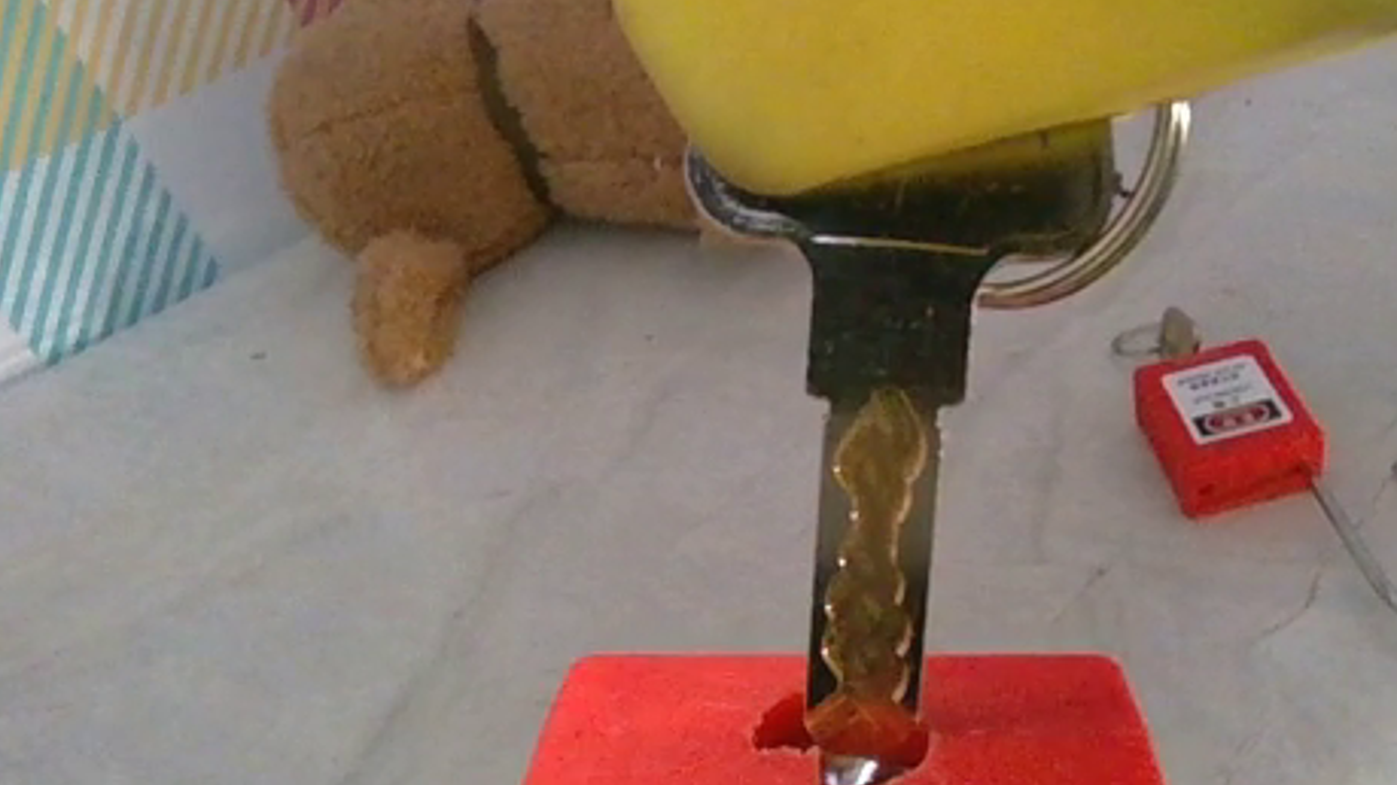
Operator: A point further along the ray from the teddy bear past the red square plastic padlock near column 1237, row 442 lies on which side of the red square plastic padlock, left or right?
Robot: Right.
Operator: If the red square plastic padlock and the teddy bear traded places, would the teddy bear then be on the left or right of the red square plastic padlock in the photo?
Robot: Right.
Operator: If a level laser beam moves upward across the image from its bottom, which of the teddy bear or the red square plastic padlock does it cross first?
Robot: The red square plastic padlock.
